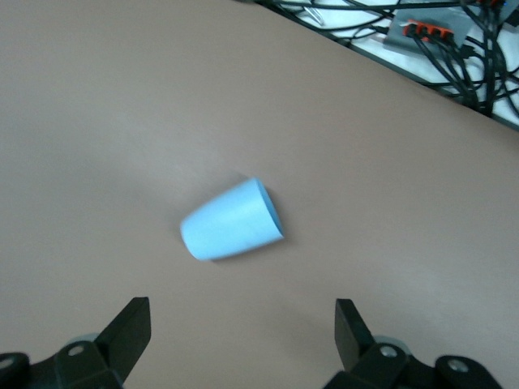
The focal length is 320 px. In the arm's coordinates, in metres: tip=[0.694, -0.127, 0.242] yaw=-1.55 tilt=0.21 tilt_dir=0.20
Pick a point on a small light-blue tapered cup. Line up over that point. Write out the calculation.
Small light-blue tapered cup: pixel (238, 222)
Where the gripper would land: (262, 267)
Offset right in the image ≈ -0.025 m
Offset up in the image ≈ 0.058 m
Image right, in the arm's axes = (cos(yaw), sin(yaw)) = (cos(-1.55), sin(-1.55)) = (0.021, -1.000)
Image up, in the arm's axes = (-sin(yaw), cos(yaw)) = (1.000, 0.021)
Move = offset right × image right + offset up × image up = -0.025 × (0.021, -1.000) + 0.058 × (1.000, 0.021) = (0.057, 0.026) m
Target = tip + move = (0.694, -0.127) + (0.057, 0.026) = (0.751, -0.101) m
Distance to move = √(0.057² + 0.026²) = 0.063 m
Lined up before the move (within 0.02 m)? 0.063 ≥ 0.02, so no
